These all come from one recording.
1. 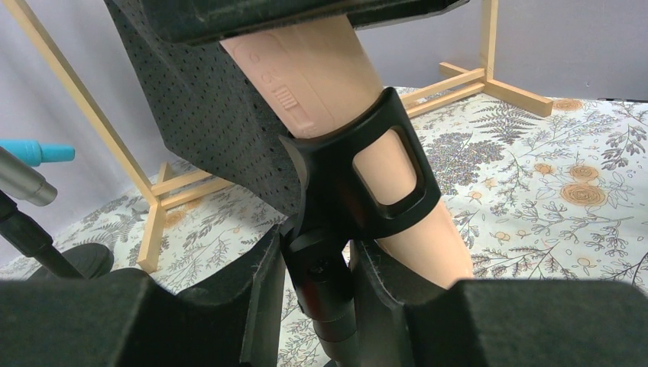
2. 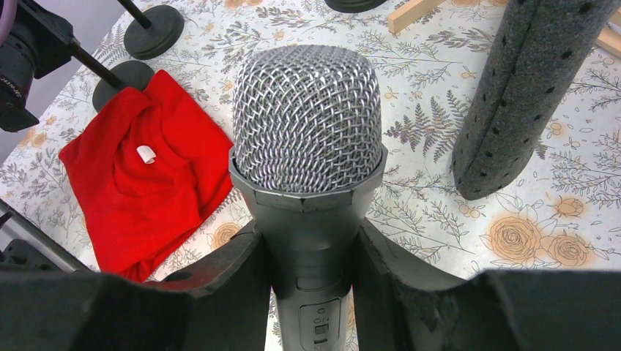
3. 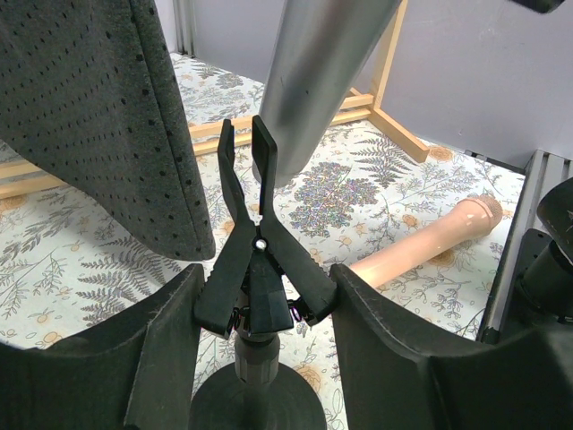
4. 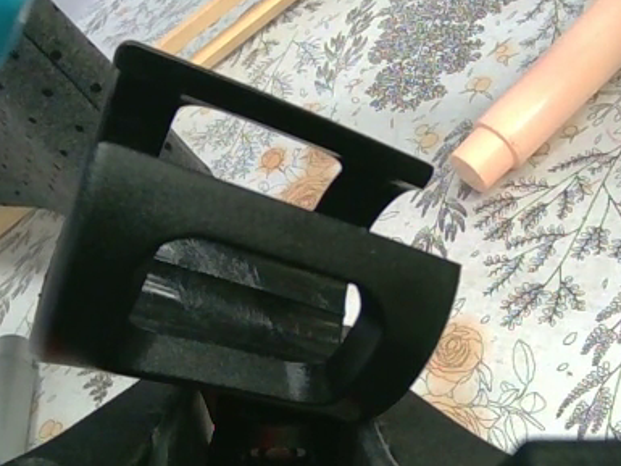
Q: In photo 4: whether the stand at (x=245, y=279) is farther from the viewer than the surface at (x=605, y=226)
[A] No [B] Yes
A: [A]
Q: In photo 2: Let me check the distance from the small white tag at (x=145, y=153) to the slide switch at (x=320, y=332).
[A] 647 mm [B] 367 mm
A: [B]
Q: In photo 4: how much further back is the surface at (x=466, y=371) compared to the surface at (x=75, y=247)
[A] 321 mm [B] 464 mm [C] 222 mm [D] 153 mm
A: [C]
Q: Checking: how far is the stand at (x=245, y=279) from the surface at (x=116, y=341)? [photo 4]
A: 26 mm
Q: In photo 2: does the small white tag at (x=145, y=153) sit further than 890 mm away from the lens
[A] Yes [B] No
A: [B]
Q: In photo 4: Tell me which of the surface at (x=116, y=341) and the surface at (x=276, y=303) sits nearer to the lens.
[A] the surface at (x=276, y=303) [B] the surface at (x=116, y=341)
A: [B]
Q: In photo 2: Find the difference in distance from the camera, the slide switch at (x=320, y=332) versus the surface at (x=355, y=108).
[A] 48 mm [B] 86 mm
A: [A]
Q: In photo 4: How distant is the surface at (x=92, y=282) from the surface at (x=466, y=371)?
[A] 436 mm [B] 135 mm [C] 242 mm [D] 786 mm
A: [C]
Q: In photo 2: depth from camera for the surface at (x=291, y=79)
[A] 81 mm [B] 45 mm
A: [A]
